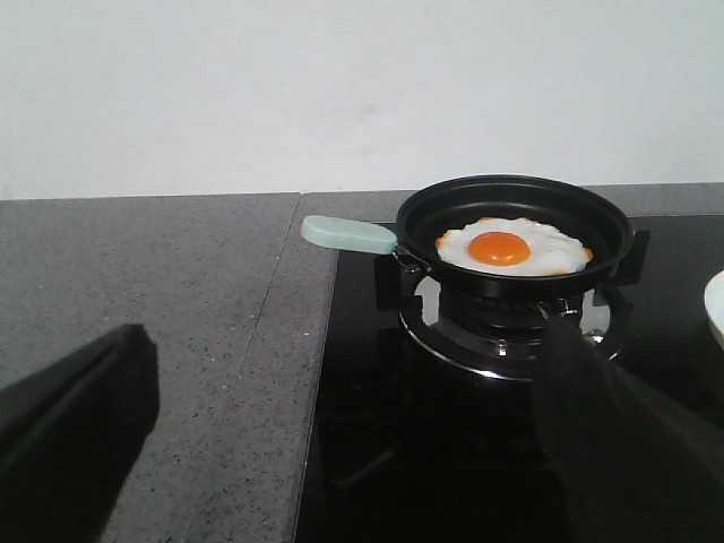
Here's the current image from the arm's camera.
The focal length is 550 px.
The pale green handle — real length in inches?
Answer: about 2.5 inches
